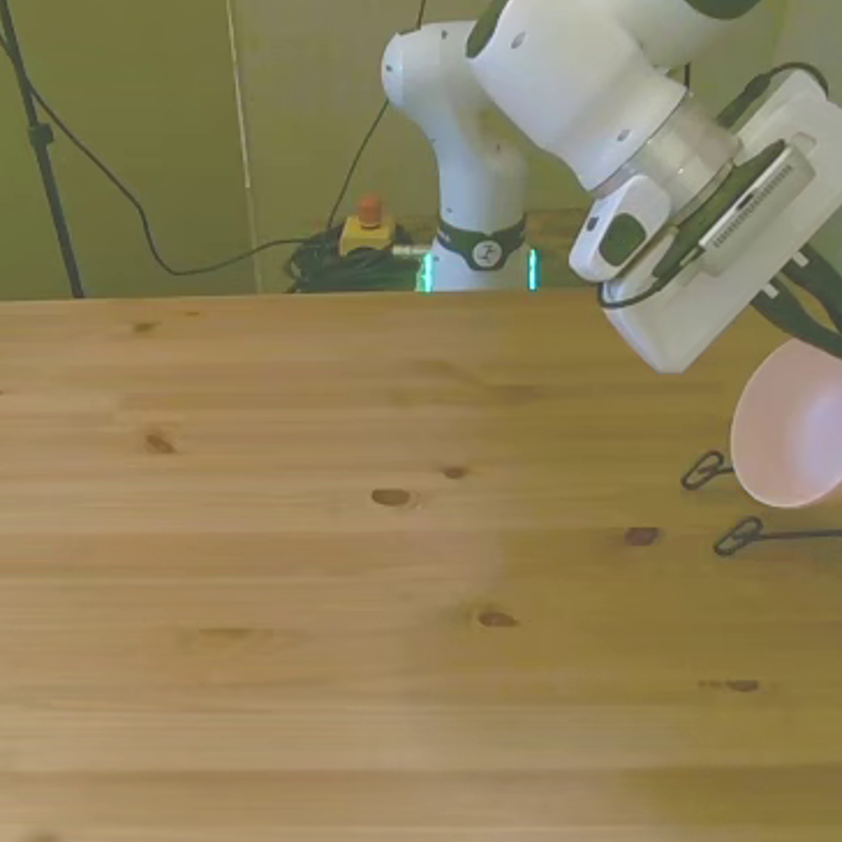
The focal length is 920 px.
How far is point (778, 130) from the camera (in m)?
0.575
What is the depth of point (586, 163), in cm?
58.0
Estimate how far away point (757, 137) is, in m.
0.577
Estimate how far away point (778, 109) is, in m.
0.574
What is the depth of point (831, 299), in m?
0.595
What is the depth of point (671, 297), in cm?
59.2
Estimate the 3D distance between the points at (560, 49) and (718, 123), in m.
0.111
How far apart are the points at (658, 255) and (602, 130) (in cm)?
8.6
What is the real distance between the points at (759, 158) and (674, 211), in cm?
7.0
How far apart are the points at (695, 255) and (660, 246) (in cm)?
3.0
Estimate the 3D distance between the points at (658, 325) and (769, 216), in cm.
9.6
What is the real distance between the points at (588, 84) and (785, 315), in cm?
20.1
